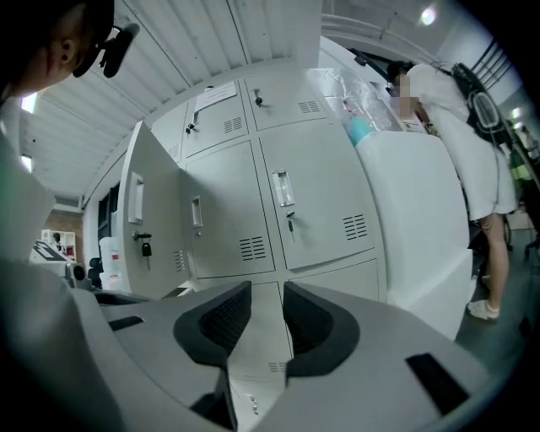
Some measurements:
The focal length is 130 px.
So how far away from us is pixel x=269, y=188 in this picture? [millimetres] About 359 millimetres from the camera.
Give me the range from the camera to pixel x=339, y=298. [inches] It's roughly 2.6 inches from the lens.
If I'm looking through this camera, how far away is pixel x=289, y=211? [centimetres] I'd estimate 33.1 centimetres.
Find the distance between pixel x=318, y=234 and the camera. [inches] That's 12.5 inches.
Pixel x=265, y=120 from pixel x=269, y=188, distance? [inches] approx 10.6 inches
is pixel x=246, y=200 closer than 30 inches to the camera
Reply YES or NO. YES
